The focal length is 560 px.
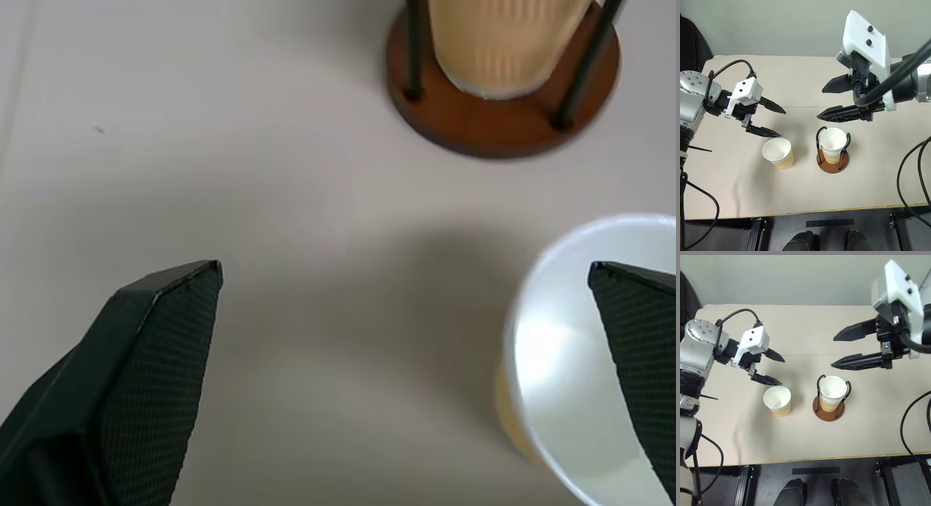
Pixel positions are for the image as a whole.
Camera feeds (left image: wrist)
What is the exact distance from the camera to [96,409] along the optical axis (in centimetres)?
6.1

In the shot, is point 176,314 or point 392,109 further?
point 392,109

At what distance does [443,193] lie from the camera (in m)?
0.244

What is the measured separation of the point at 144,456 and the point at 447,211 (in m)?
0.189

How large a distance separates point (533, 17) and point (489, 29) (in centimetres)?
1.6

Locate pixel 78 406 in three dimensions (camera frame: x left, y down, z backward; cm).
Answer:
(2.8, 1.7, -6.1)

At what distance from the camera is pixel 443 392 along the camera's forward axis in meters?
0.211

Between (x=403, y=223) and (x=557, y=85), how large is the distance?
3.74 inches

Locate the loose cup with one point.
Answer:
(563,382)

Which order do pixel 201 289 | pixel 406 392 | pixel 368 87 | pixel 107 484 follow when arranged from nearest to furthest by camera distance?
pixel 107 484, pixel 201 289, pixel 406 392, pixel 368 87

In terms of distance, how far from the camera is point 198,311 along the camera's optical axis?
0.305 feet

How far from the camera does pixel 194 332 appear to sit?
9.1 centimetres

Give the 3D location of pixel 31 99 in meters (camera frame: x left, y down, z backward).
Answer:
(0.159, -0.080, -0.286)

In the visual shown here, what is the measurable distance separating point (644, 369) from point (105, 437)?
78mm

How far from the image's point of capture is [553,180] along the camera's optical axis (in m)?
0.241

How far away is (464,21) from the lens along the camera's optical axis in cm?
20.4

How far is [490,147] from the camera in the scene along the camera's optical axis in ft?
0.783

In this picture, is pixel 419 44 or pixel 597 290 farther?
pixel 419 44
